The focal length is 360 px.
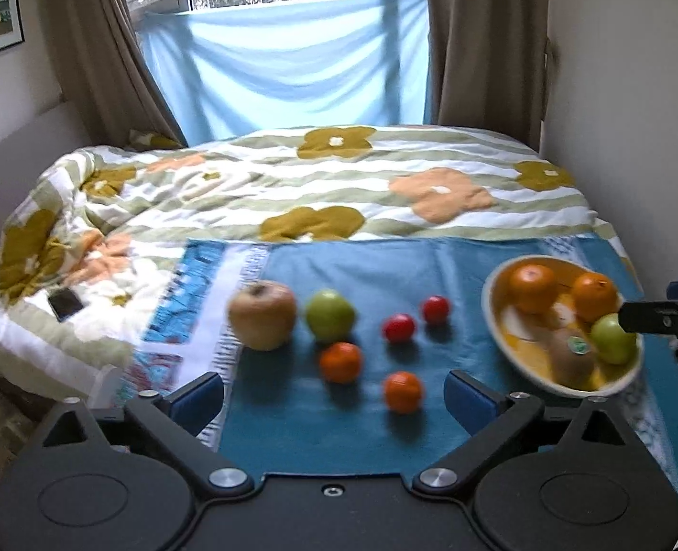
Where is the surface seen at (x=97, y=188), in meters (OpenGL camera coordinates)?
(-0.855, 0.322, -1.031)

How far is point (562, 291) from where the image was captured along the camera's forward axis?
387 mm

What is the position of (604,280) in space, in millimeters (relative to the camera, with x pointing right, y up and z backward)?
(306, -1, -327)

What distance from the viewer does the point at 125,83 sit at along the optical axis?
128.7cm

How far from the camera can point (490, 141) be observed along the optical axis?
1200mm

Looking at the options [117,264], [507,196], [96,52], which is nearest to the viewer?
[117,264]

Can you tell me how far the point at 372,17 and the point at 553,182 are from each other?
40.87 inches

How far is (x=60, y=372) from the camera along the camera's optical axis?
58.6cm

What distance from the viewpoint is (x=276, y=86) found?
1.468 m

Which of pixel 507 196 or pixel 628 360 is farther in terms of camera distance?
pixel 507 196

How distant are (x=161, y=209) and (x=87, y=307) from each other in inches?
16.58

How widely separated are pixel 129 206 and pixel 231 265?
2.554 ft

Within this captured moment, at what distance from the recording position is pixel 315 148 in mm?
1208

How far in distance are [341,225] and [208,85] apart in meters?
1.162

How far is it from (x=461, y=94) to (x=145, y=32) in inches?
58.58

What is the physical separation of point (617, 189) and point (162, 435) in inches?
51.68

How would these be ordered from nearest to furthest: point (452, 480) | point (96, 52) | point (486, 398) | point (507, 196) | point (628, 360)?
point (452, 480)
point (486, 398)
point (628, 360)
point (507, 196)
point (96, 52)

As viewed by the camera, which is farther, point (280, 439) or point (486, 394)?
point (280, 439)

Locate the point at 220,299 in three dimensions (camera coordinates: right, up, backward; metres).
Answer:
(-0.147, -0.028, -0.424)

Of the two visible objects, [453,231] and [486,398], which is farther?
[453,231]

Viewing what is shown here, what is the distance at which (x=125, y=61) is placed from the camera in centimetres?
120.3

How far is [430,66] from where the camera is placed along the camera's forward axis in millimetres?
1337

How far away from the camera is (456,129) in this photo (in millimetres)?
1246
